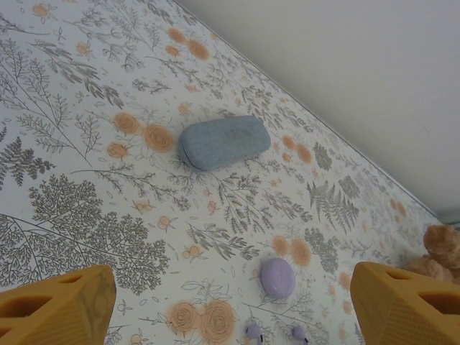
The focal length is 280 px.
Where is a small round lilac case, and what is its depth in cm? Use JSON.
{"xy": [277, 274], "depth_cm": 34.9}
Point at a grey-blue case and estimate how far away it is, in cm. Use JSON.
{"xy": [214, 144], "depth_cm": 35.3}
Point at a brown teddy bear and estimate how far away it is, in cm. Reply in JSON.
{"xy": [440, 265], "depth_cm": 53.8}
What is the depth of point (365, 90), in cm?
61.9
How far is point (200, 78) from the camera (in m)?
0.443
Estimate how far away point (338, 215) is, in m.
0.520
